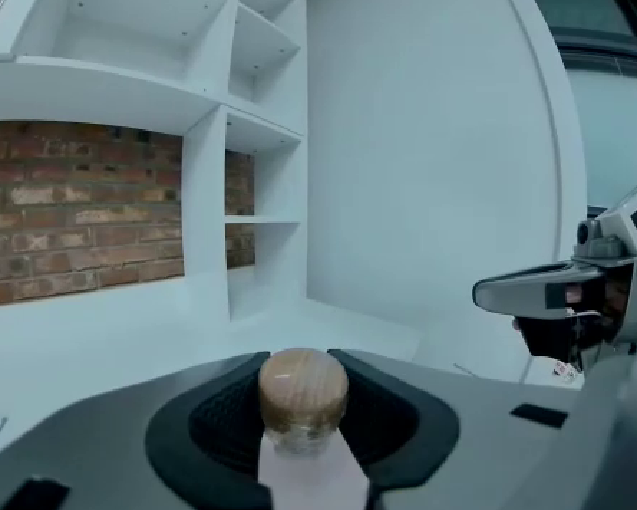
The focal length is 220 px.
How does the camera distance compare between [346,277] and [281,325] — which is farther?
[346,277]

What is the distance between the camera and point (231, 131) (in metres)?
0.490

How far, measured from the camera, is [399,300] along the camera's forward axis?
821mm

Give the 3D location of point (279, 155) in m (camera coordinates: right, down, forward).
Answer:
(-0.122, -0.321, 0.651)

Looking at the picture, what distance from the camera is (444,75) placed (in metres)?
0.591

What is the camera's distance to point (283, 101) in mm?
614

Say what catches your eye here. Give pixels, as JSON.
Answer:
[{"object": "bottle", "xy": [306, 469]}]

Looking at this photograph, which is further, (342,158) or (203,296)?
(342,158)

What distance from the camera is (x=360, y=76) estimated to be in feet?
2.526

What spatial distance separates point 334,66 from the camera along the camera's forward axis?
0.826 meters

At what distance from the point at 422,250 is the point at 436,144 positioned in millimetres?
375

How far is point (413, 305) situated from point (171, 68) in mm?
1135

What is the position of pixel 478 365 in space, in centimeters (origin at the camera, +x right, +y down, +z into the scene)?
(58.4, 39.4, 65.5)

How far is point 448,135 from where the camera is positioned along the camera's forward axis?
2.094ft

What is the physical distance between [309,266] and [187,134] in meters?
0.769

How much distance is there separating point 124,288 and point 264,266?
1.466 ft

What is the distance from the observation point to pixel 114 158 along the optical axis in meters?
0.407

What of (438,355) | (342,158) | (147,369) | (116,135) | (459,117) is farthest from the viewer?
(342,158)
